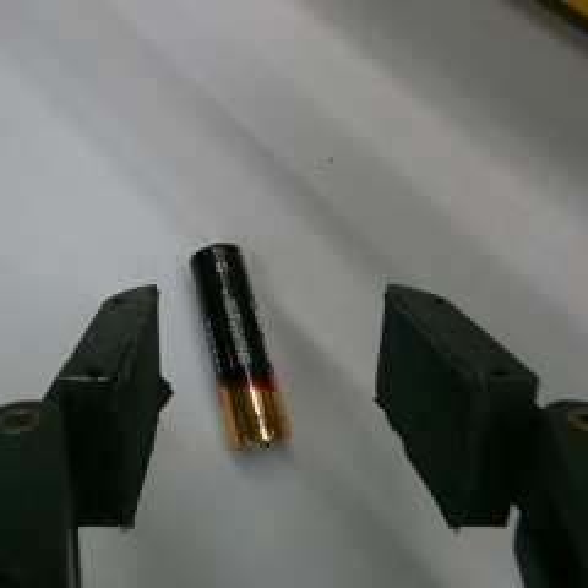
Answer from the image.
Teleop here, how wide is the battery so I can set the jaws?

~13 millimetres.

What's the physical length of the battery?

~49 millimetres.

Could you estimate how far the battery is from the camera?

~121 millimetres.

